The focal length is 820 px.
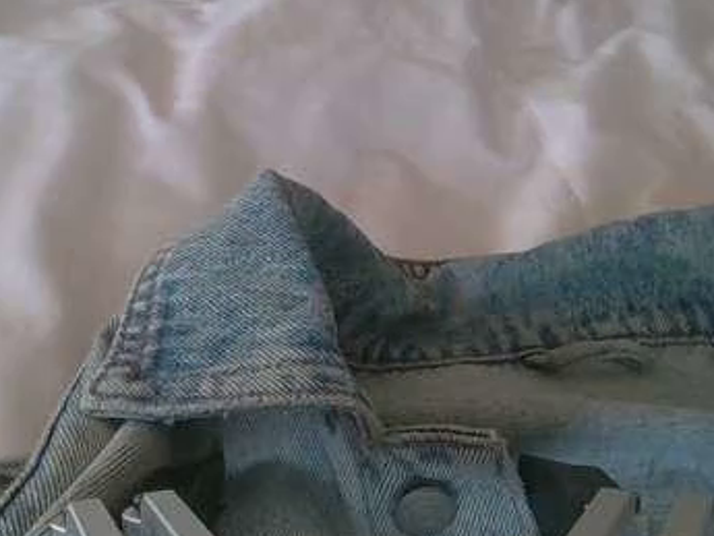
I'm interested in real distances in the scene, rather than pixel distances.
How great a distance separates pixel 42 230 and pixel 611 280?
0.705 feet

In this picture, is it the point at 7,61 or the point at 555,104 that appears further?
the point at 555,104

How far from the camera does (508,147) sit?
0.454m

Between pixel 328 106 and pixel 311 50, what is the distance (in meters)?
0.079

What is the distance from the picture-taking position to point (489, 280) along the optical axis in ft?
0.951

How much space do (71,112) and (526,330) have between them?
24.7cm

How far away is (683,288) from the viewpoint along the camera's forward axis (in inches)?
11.41

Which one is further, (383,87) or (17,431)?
(383,87)

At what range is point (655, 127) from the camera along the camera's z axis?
0.494m

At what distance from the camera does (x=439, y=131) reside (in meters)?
0.459

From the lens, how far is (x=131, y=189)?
0.355 m

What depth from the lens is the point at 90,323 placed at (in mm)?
276

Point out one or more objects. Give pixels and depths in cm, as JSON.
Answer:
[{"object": "collar", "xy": [284, 301], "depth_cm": 22.7}]

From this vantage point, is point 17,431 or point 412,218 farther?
point 412,218

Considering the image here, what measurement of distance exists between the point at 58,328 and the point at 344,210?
0.155 metres

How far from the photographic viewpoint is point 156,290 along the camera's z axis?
227 mm

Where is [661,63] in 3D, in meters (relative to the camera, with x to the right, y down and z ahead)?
(0.220, -0.148, 0.602)

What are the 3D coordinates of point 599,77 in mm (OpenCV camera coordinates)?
(162, -128, 557)
